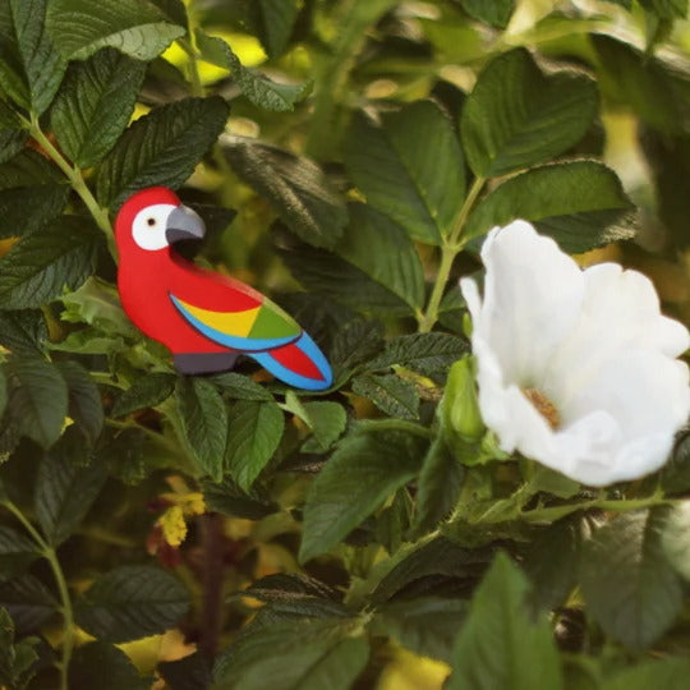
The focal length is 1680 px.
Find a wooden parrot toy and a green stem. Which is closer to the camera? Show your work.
Wooden parrot toy: pixel (202, 299), depth: about 45.3 cm
Green stem: pixel (449, 257), depth: about 51.3 cm
Depths: 45.3 < 51.3
Answer: wooden parrot toy
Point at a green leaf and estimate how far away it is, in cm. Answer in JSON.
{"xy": [561, 205], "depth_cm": 50.3}
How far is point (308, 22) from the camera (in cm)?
57.6
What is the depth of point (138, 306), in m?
0.454
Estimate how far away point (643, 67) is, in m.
0.564
